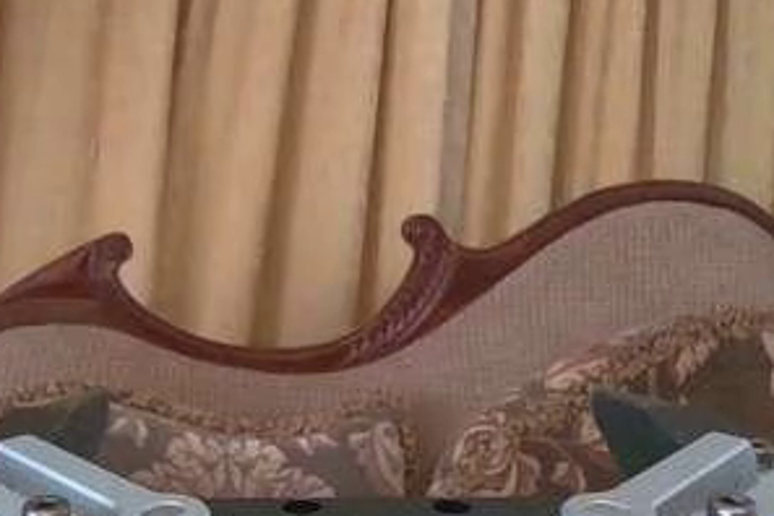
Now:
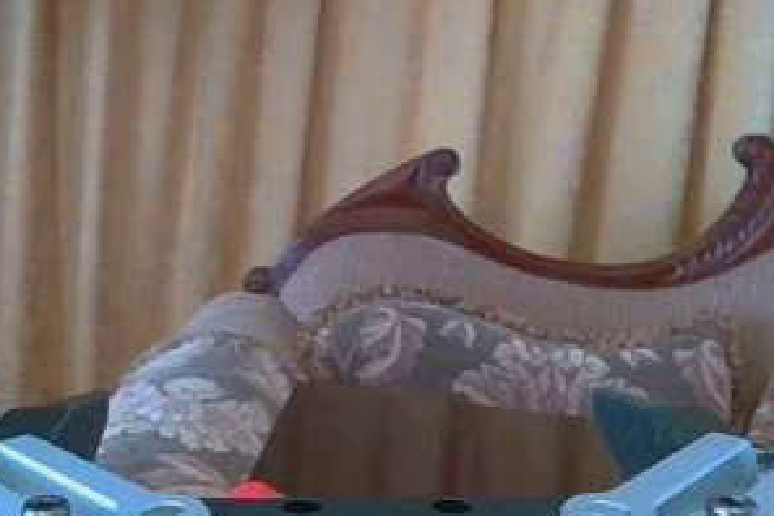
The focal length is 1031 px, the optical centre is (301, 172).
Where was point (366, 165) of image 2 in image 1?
[38, 252]
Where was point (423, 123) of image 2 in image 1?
[100, 207]
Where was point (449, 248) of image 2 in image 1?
[120, 339]
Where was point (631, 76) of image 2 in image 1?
[308, 159]
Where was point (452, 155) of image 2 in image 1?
[124, 239]
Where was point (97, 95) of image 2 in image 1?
out of view
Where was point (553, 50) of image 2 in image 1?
[232, 133]
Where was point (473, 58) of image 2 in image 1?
[150, 140]
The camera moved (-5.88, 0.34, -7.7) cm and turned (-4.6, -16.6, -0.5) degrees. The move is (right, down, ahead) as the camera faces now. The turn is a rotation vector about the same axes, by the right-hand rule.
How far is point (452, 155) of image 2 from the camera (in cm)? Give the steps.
Same point in image 1: (124, 239)
Lens distortion: small
With the camera's turn undone = (124, 239) rotated by (4.6, 16.6, 0.5) degrees = (425, 155)
Shift in x = 425 - 452 = -27 px
Pixels from centre = 425 - 301 = 124 px
Depth = (focal length * move right - pixels from centre * move ahead) / shift = (1031 * (-5.88) - 124 * (-7.7)) / (-27) = (-6062.28 - (-954.8)) / (-27) = -5107.48 / (-27) = 189.2 cm
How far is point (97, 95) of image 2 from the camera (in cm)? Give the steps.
Same point in image 1: out of view, so can't triangulate
Depth ~ 249.3 cm
